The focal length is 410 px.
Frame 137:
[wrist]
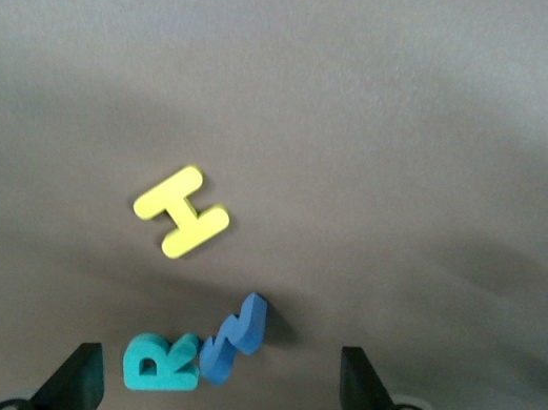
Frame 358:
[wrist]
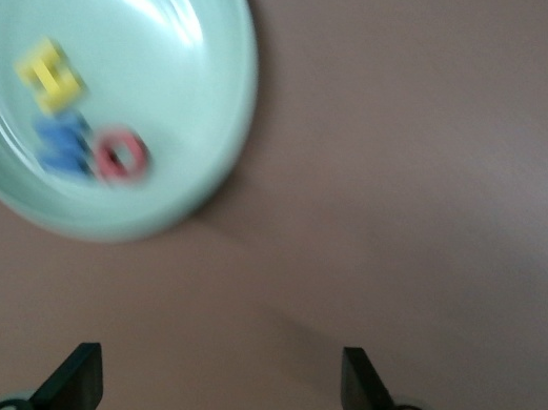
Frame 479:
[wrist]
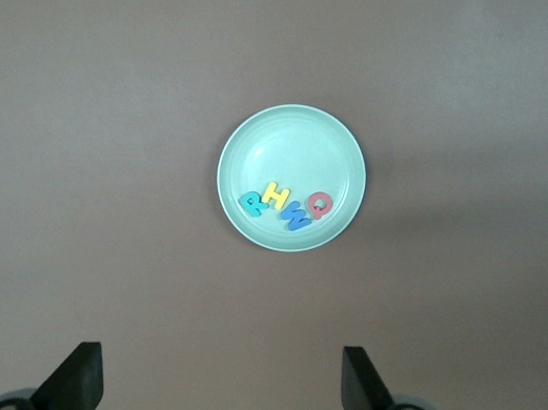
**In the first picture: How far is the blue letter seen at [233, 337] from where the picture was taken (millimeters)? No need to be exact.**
163

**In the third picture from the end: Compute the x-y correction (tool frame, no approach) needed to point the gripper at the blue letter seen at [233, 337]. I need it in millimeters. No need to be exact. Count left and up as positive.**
[-5, 12]

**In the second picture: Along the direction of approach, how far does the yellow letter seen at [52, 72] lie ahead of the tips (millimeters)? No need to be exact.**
95

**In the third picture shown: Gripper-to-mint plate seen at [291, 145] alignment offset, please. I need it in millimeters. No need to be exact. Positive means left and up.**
[-70, 119]

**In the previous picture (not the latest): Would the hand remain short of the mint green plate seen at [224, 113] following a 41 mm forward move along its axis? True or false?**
True

